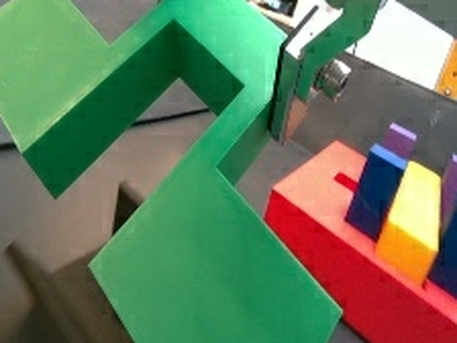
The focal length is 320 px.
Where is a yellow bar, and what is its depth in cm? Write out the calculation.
Position in the image: (409, 239)
Endpoints: (391, 212), (438, 232)
Size in pixels = √((438 − 391)² + (232 − 212)²) = 51 px
True size ≈ 4.1 cm
Depth = focal length × true size ÷ size in pixels = 320 × 4.1 ÷ 51 = 25.7 cm
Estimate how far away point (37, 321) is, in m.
0.20
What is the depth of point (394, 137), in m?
0.39
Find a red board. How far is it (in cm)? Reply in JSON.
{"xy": [425, 331], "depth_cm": 24.1}
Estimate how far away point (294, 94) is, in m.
0.11
